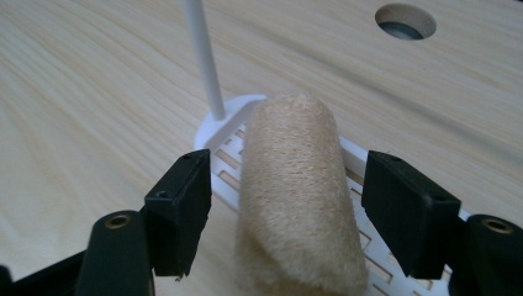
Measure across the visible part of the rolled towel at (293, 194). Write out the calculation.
Actual size: about 4.2 cm
Edges: (241, 194), (348, 194)
Size in pixels = 348 - 241 = 107 px
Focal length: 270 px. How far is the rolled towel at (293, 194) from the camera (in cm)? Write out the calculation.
Distance from the camera = focal length * actual size / size in pixels = 270 * 4.2 / 107 = 10.6 cm
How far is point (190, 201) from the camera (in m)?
0.076
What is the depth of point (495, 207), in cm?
14.6
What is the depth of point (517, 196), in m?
0.149
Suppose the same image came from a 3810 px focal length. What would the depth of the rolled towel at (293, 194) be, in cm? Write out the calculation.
Distance from the camera = focal length * actual size / size in pixels = 3810 * 4.2 / 107 = 149.6 cm
